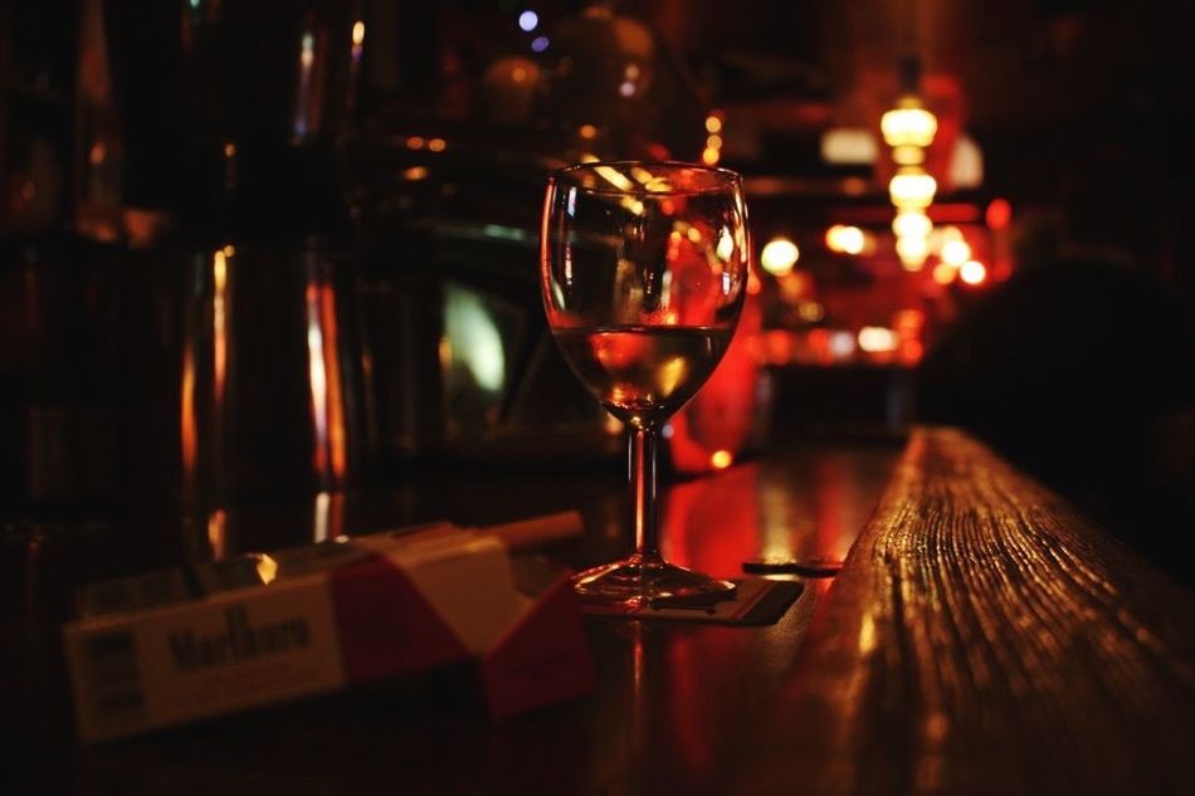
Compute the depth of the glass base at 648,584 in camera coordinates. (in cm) ~60.6 centimeters
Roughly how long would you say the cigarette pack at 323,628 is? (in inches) ~4.6 inches
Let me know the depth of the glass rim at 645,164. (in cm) ~61.8 centimeters
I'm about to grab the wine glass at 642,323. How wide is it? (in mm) ~58 millimeters
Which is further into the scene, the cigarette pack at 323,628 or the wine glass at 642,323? The wine glass
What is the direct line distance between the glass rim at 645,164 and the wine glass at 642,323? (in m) ~0.050 meters
